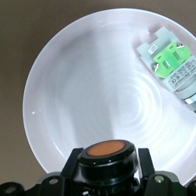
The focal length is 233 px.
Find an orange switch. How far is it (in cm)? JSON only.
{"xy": [107, 149], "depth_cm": 13.3}
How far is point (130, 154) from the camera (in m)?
0.12
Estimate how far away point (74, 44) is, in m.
0.21
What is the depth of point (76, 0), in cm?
21.7
